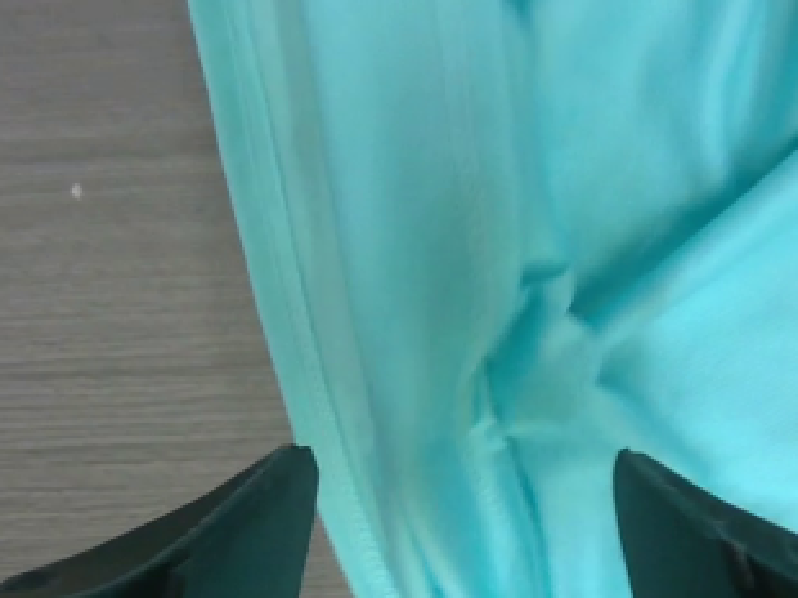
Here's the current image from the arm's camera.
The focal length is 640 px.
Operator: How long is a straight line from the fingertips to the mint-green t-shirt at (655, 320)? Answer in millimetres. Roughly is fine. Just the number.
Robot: 75
